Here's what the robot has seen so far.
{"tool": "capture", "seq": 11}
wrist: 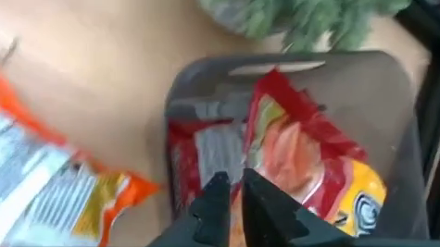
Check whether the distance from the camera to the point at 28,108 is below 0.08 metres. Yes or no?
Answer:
No
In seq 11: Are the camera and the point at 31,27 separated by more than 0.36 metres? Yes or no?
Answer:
No
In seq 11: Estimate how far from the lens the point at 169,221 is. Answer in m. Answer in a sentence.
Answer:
The range from the camera to the point at 169,221 is 0.193 metres.
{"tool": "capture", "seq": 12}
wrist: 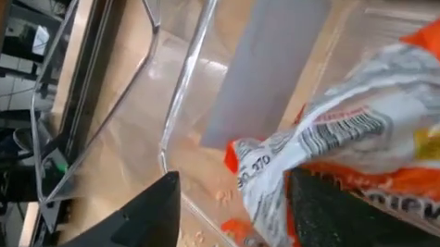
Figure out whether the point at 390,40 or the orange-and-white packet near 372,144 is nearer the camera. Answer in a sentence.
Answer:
Of the point at 390,40 and the orange-and-white packet near 372,144, the one nearer the lens is the orange-and-white packet near 372,144.
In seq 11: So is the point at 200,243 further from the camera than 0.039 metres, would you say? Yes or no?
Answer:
Yes
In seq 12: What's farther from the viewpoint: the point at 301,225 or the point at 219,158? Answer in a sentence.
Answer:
Between the point at 301,225 and the point at 219,158, the more distant from the lens is the point at 219,158.
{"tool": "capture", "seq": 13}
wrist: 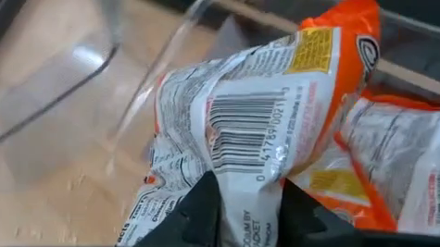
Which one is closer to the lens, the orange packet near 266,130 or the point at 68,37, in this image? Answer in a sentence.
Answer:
The orange packet near 266,130 and the point at 68,37 differ in depth, and the closer of them is the orange packet near 266,130.
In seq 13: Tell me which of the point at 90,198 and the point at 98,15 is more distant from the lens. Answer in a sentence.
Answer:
As for the point at 90,198 and the point at 98,15, the farther away is the point at 98,15.
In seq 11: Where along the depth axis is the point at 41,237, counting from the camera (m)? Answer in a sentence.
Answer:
Relative to the camera, the point at 41,237 sits at a depth of 0.125 metres.
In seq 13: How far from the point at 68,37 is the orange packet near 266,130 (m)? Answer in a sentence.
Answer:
Between the orange packet near 266,130 and the point at 68,37, the distance is 0.345 metres.
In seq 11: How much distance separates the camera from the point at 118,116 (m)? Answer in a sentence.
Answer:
Relative to the camera, the point at 118,116 sits at a depth of 0.185 metres.
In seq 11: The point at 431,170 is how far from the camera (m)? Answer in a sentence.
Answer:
Along the camera's viewing axis, the point at 431,170 is 0.265 metres out.
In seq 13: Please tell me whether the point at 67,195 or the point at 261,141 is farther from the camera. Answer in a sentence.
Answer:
Of the point at 67,195 and the point at 261,141, the one with the larger depth is the point at 67,195.
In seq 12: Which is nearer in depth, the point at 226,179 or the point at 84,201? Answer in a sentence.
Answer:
For the point at 226,179 versus the point at 84,201, closer to the camera is the point at 226,179.
